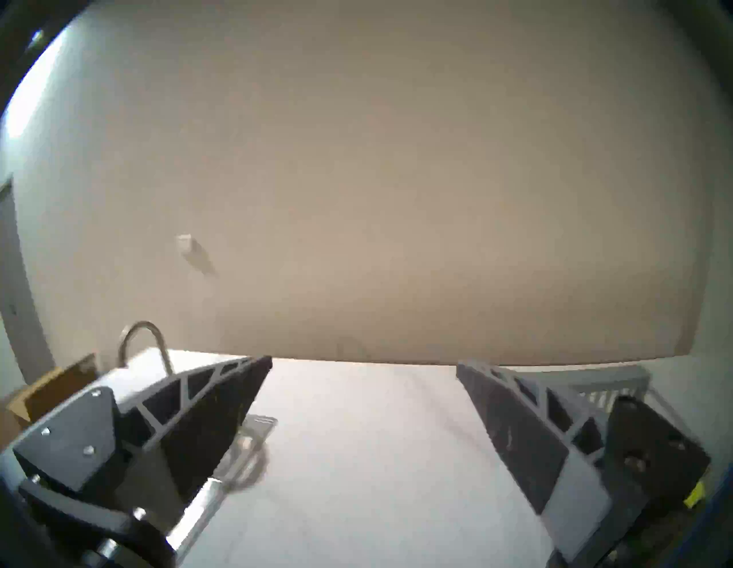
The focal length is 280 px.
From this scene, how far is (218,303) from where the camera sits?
120.8cm

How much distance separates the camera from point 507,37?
2.419ft

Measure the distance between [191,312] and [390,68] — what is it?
1302mm

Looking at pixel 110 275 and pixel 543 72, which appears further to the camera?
pixel 110 275

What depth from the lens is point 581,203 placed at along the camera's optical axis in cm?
85.4

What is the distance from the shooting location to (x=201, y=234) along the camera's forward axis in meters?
1.122

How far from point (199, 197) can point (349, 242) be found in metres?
0.653

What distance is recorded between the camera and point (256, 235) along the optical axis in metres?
1.085

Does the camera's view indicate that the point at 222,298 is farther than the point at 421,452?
Yes

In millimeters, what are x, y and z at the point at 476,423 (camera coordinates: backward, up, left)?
(-593, -315, -252)

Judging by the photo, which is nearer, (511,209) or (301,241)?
(511,209)

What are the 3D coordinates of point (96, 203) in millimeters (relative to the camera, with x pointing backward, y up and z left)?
(-1163, 402, 1361)

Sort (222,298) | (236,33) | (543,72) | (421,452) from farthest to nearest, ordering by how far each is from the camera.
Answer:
(222,298) > (236,33) > (543,72) > (421,452)

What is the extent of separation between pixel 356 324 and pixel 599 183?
1.020 metres

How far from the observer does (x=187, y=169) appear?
104.7cm

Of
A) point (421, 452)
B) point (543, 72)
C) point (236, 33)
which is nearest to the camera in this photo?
point (421, 452)

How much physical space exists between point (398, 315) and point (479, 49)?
96.5 centimetres

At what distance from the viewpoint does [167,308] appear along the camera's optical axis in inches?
50.05

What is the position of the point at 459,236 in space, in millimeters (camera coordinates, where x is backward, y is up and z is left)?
(-964, 163, -335)

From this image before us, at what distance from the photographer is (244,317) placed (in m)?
1.210

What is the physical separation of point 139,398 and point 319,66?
1.115m

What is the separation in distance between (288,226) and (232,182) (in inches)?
11.07

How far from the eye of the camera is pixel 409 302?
41.96 inches
